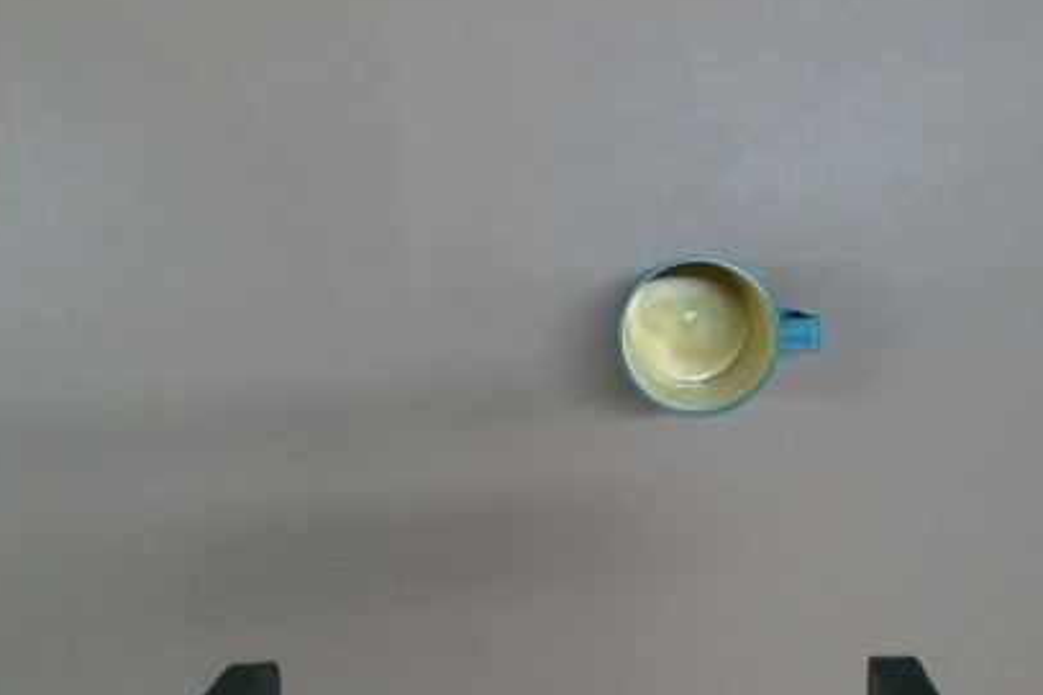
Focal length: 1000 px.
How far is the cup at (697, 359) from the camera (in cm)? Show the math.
Real size ≈ 9.1 cm
Edge pixels: (664, 409), (752, 277)
Apparent size = √((752 - 664)² + (409 - 277)²) = 159 px
Depth = focal length × real size / apparent size = 1000 × 9.1 / 159 = 57.2 cm
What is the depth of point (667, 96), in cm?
59.0
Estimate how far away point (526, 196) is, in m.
0.593
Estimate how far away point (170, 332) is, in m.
0.596
